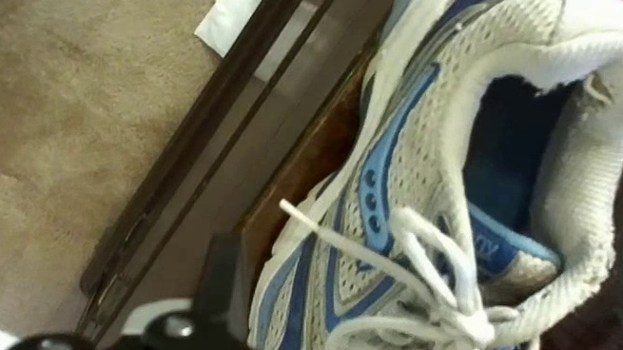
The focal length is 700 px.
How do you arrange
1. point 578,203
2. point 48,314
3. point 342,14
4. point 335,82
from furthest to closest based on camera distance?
point 48,314, point 342,14, point 335,82, point 578,203

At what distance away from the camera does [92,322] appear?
2.713ft

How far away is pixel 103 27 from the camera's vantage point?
1.026 metres

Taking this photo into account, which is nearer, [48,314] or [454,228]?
[454,228]

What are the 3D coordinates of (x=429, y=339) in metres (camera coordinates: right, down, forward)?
(0.040, 0.056, 0.239)

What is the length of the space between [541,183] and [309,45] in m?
0.332

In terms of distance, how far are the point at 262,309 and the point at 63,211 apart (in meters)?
0.896

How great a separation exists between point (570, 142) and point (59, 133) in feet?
3.175

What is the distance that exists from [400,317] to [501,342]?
36 mm

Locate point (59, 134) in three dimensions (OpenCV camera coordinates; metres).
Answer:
(-0.392, -0.063, 1.082)

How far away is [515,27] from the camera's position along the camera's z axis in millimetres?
222

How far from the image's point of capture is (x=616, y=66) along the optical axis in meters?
0.218

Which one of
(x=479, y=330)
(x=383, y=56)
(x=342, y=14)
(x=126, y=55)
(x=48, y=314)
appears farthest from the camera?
(x=48, y=314)

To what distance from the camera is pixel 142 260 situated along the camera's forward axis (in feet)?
2.455

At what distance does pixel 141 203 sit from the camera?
1.009 metres

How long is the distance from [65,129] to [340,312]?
89.3 cm

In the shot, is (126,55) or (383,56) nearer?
(383,56)

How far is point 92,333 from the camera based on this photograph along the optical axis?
77.5cm

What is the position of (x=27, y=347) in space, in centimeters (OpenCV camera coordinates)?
(-4.4, 2.7, 10.7)

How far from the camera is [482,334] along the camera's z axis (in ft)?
0.733

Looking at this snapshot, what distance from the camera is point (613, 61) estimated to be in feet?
0.713

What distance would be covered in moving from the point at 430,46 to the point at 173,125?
0.886 metres

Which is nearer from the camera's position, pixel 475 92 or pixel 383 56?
pixel 475 92
